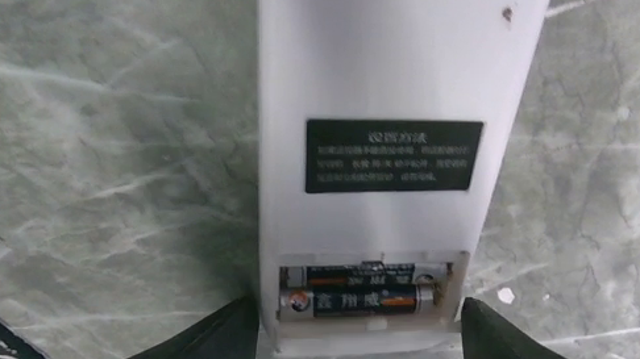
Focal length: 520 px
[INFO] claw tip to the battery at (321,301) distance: 0.7in
